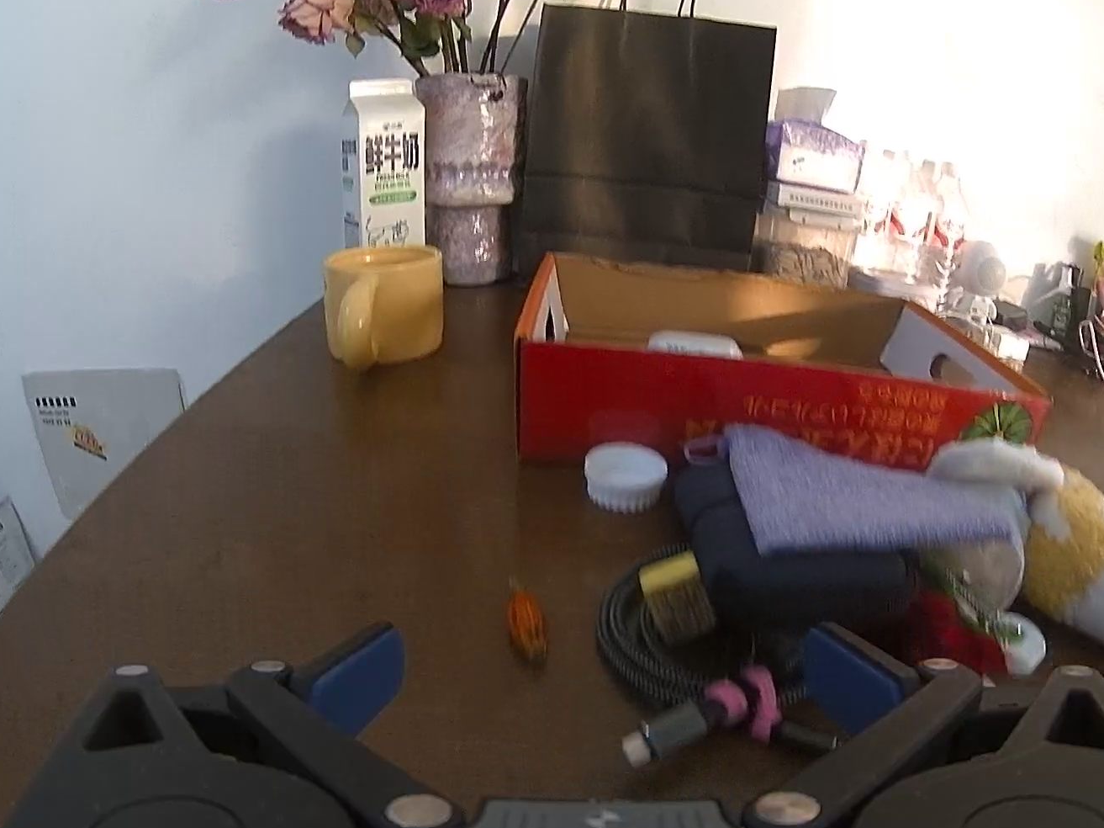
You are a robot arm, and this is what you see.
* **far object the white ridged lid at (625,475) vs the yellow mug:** the yellow mug
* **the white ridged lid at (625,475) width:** 4.0 cm
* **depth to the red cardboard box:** 31.3 cm
